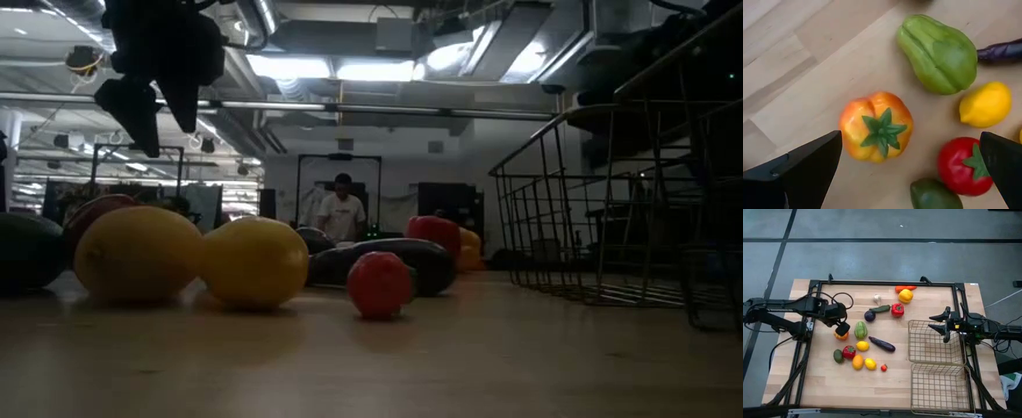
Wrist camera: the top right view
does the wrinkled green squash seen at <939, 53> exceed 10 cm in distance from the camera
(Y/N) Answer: Y
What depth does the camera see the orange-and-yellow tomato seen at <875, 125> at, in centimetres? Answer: about 18.0 cm
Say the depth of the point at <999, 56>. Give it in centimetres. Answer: about 23.1 cm
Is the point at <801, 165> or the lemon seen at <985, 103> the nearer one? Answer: the point at <801, 165>
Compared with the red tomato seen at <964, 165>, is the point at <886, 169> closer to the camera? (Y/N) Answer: N
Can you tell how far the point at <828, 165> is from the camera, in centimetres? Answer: about 9.0 cm
